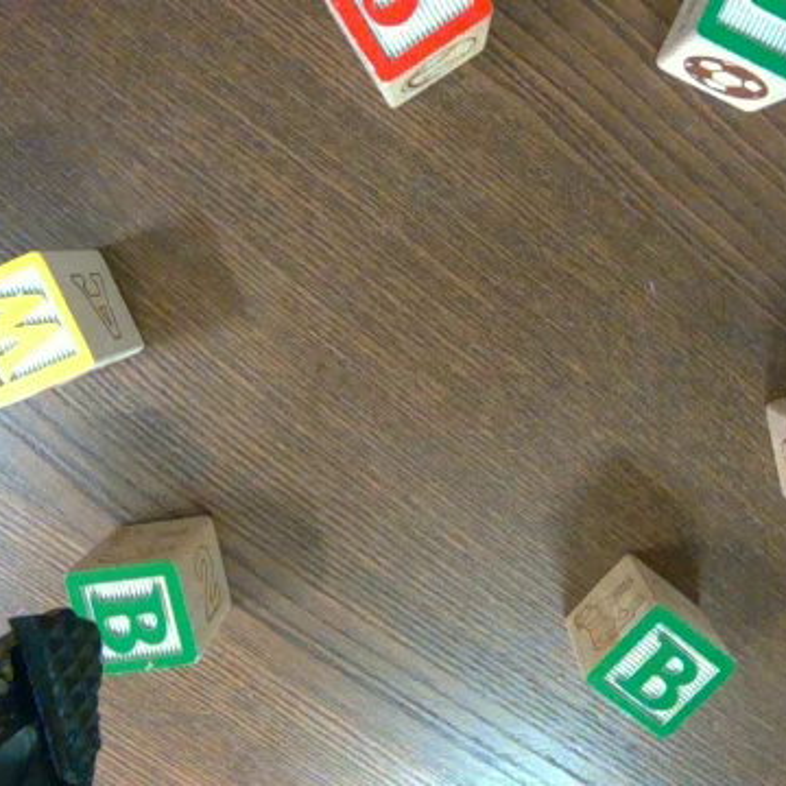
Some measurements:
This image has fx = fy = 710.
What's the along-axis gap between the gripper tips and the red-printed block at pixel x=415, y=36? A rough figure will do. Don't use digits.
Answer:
ten centimetres
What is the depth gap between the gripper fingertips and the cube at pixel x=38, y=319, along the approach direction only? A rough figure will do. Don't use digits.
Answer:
nine centimetres
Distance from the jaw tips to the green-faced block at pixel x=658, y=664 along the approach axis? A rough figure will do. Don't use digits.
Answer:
seven centimetres
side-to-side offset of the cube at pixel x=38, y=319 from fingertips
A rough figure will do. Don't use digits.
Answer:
ten centimetres to the left
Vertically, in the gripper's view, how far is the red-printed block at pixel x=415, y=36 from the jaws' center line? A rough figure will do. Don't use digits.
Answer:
seven centimetres up
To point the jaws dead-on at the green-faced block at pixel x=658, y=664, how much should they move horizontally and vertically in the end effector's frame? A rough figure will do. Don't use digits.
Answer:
six centimetres to the right / seven centimetres down
